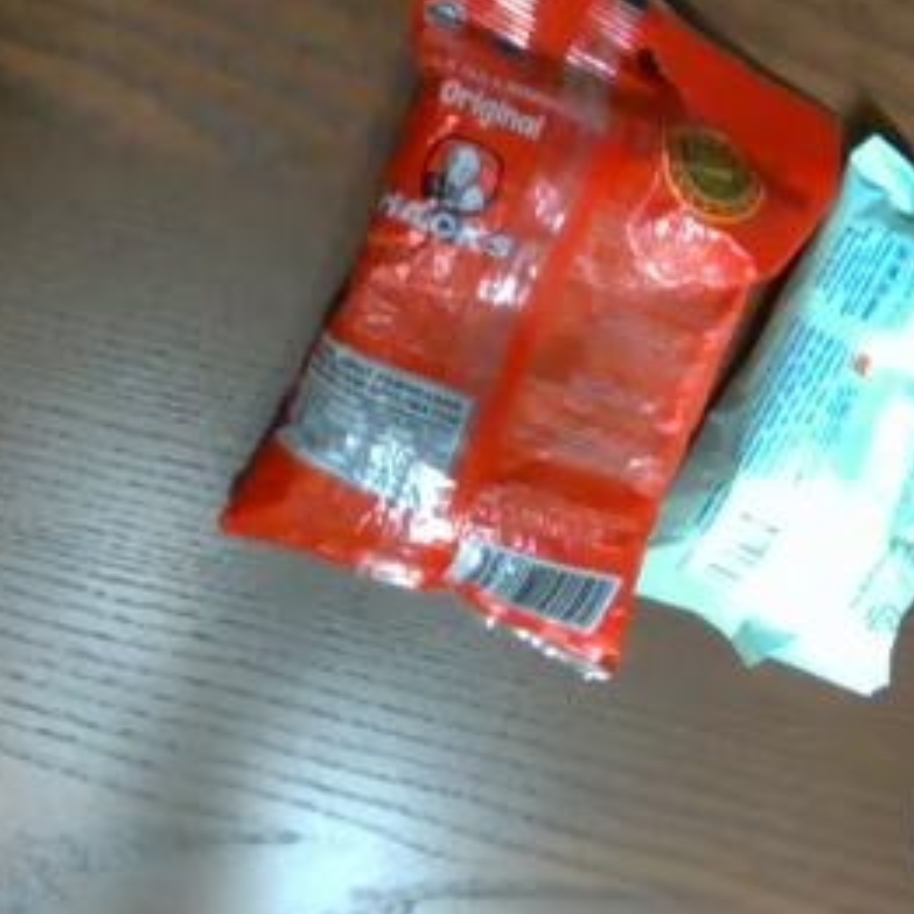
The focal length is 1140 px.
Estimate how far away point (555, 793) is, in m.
0.331
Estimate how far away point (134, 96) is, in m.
0.279
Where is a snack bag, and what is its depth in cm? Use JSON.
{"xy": [614, 169], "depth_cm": 25.8}
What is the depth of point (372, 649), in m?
0.316
